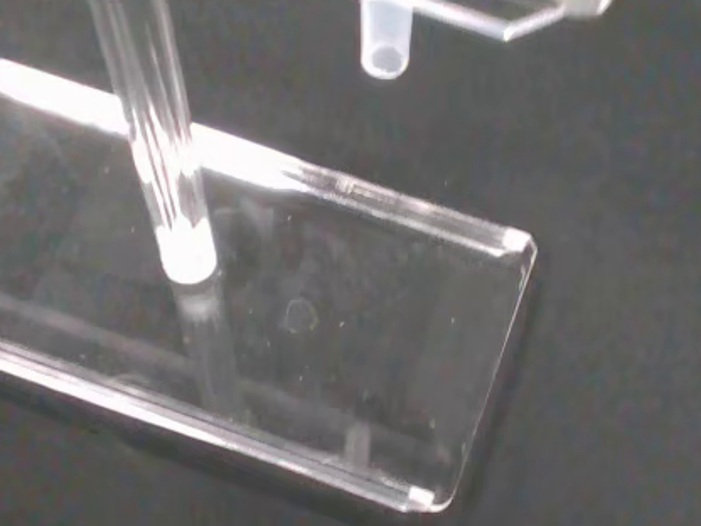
distance from camera to point [334, 258]? No need to be exact.
Answer:
About 0.33 m.
Camera distance of point [22, 520]? No need to be exact.
Answer:
About 0.28 m.
At what distance from the camera does point [278, 459] appear? No need to be exact.
Answer:
About 0.29 m.
Is it the case that point [624, 179] lies farther from the camera than point [133, 4]?
Answer:
Yes.
camera to point [14, 378] distance pls
No need to be exact.
Answer:
About 0.30 m.
If I'm looking through this camera, how far away is point [187, 373]? No need to be exact.
Answer:
About 0.31 m.
